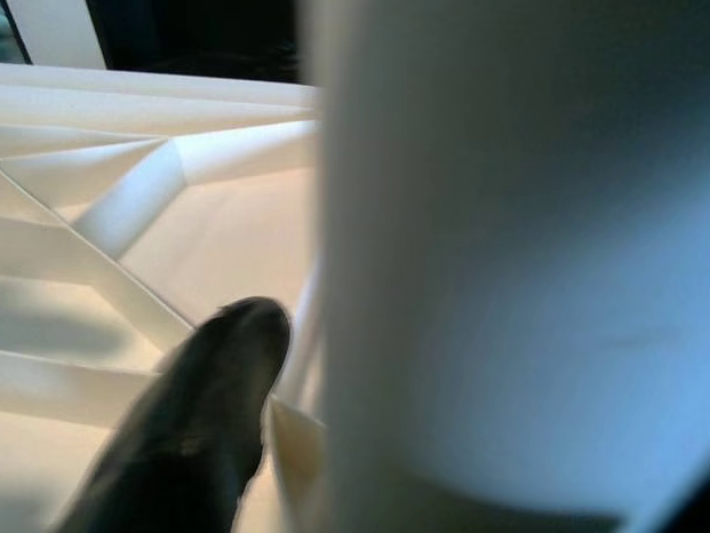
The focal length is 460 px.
How much distance lies between the spot at (557, 85) and the spot at (192, 209), point to point (m)? Format: JSON
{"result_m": 0.218}
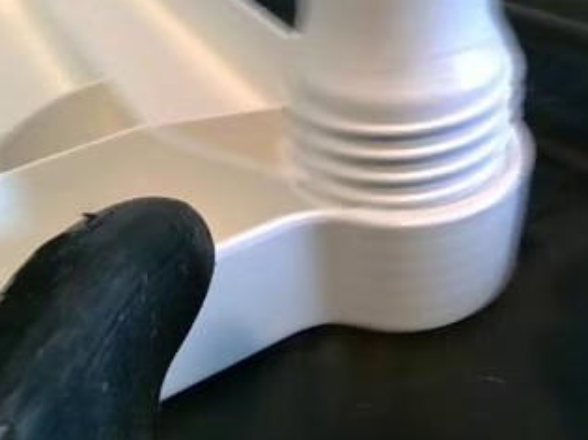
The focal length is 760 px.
How much distance lies between the spot at (476, 237) and the spot at (258, 314), point to point (m)? Format: JSON
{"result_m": 0.046}
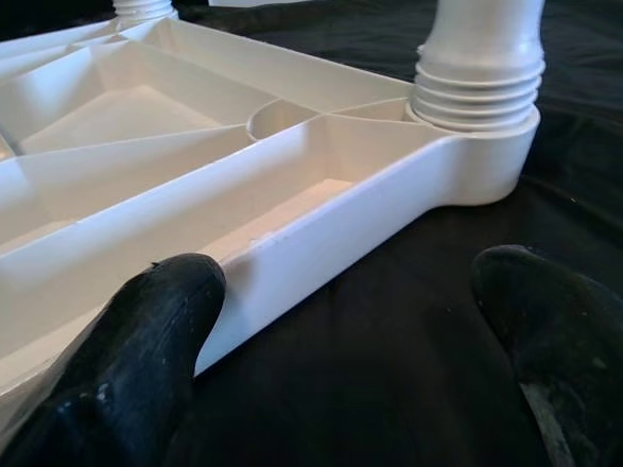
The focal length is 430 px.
How much distance lies between the spot at (405, 399) and the spot at (93, 54), point to point (m)? Format: JSON
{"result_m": 0.317}
